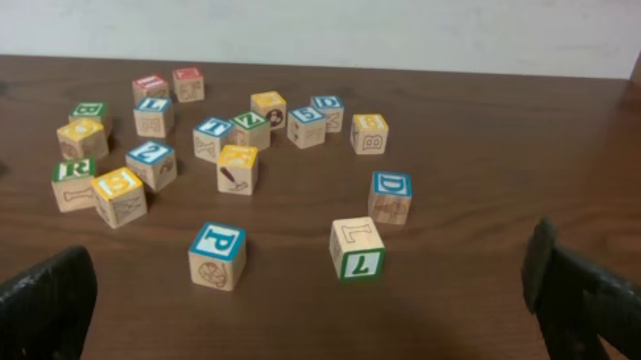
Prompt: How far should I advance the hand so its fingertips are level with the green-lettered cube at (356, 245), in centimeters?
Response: ~15.7 centimeters

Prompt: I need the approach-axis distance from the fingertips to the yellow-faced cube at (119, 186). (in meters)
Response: ~0.202 meters

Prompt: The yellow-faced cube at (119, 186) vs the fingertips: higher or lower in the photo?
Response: higher

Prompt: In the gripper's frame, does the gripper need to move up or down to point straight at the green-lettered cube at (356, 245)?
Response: down

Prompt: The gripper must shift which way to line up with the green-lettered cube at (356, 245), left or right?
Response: right

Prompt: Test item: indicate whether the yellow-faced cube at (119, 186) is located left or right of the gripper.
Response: left

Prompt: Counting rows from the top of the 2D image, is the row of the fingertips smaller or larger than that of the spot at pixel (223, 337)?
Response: smaller

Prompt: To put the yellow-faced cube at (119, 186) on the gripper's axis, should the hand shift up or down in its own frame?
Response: down

